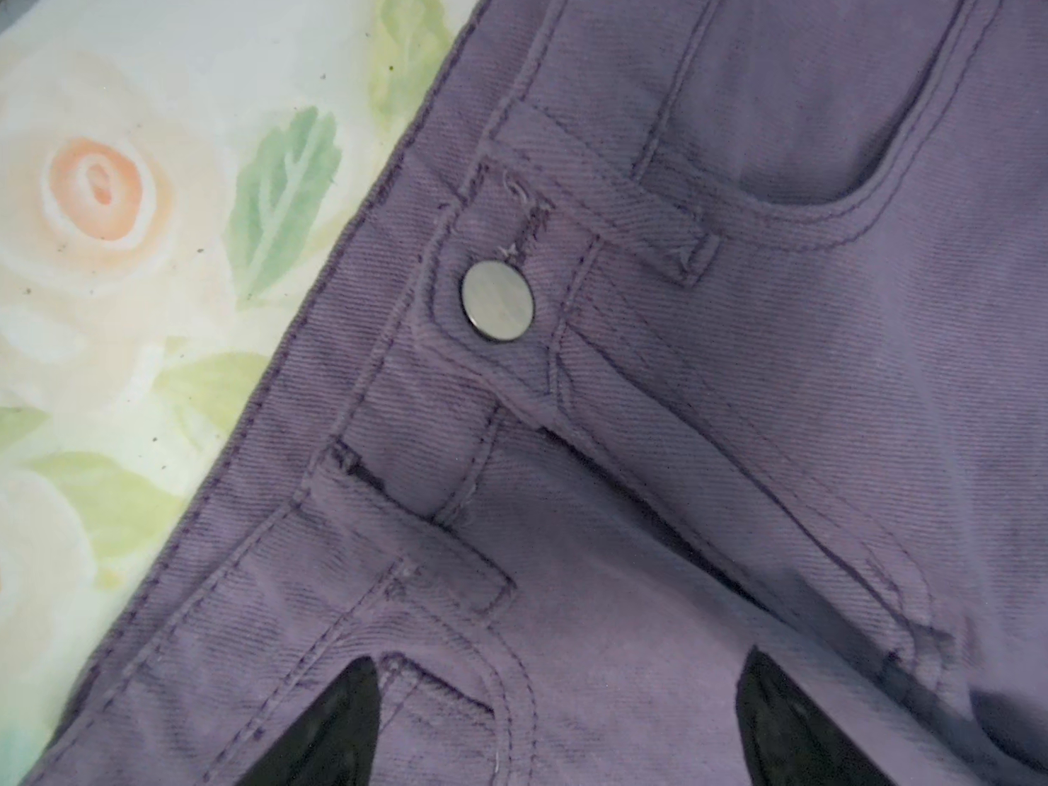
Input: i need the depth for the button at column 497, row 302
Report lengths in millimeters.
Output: Around 121 mm.
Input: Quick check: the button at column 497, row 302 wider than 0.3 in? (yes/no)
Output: Yes.
